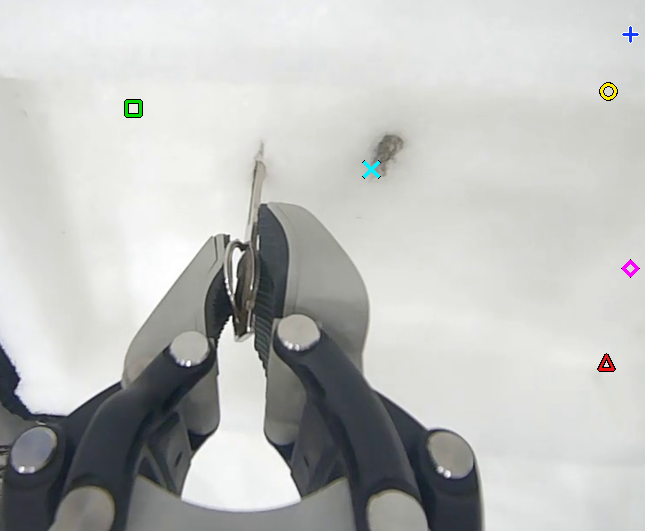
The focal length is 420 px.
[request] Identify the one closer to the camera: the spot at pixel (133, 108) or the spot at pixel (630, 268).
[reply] the spot at pixel (630, 268)
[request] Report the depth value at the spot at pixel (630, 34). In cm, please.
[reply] 13.6 cm
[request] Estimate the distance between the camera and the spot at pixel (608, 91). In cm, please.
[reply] 14.6 cm
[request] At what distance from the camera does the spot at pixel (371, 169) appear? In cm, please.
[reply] 18.4 cm
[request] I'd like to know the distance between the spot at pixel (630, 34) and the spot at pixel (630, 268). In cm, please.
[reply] 8.8 cm
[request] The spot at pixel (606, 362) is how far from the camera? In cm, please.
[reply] 21.0 cm
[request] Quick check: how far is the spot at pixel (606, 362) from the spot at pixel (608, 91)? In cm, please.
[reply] 12.7 cm
